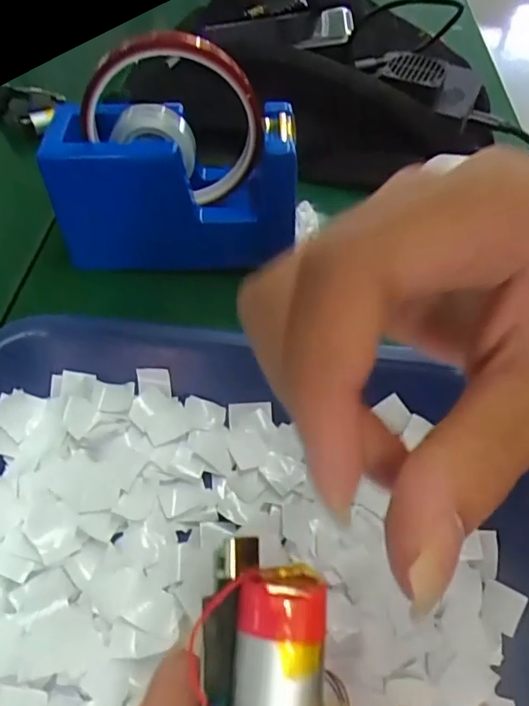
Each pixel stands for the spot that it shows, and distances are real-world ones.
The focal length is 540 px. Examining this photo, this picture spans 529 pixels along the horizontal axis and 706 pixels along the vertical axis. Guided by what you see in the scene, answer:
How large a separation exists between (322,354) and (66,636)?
0.153 metres

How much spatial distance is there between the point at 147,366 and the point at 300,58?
0.244 m

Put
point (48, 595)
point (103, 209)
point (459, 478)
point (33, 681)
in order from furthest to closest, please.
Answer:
point (103, 209)
point (48, 595)
point (33, 681)
point (459, 478)

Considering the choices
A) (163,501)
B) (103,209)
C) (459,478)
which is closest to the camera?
(459,478)

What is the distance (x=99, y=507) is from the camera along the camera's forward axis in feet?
0.726

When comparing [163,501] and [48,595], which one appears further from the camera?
[163,501]

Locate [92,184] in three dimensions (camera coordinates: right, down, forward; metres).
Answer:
(-0.087, -0.085, 0.272)

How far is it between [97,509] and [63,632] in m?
0.048

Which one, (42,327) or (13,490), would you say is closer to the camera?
(13,490)

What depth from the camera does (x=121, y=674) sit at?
0.178 m

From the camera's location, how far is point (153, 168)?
0.265 meters

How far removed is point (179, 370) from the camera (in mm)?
252

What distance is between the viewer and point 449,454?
10.2 cm

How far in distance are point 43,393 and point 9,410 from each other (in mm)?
20

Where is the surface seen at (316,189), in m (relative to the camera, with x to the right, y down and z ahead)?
(0.038, -0.120, 0.394)

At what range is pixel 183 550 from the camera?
0.700 ft

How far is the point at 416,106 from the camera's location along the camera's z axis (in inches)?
14.42

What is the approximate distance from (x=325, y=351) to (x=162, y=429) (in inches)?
6.31

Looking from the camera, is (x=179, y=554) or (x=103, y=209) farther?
(x=103, y=209)

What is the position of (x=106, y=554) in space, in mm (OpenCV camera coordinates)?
(-61, 78, 208)

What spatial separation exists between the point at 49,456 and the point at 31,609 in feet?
0.199

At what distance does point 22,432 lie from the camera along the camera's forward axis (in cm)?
23.4

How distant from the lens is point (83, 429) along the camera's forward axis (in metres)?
0.235
